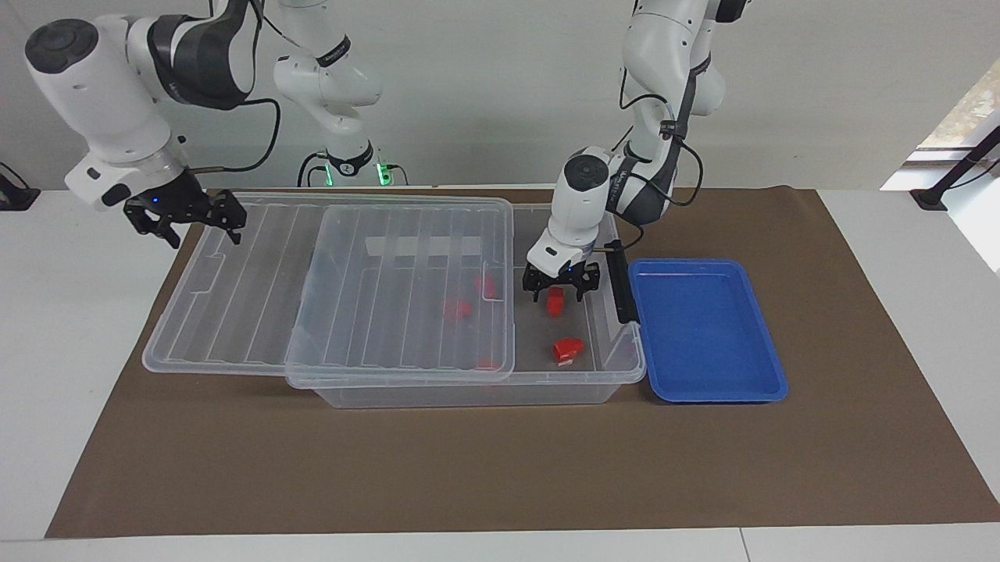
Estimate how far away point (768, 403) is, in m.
0.912
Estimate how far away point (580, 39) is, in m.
1.570
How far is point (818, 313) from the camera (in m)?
1.047
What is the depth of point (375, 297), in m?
0.829
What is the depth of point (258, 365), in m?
0.743
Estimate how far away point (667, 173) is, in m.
0.776
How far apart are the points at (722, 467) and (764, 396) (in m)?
0.164
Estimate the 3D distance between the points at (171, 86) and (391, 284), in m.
0.418
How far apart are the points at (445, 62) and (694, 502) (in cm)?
146.5
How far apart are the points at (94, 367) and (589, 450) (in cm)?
96.4
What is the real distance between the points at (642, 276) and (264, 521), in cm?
86.3
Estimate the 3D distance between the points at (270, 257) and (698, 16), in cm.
82.9
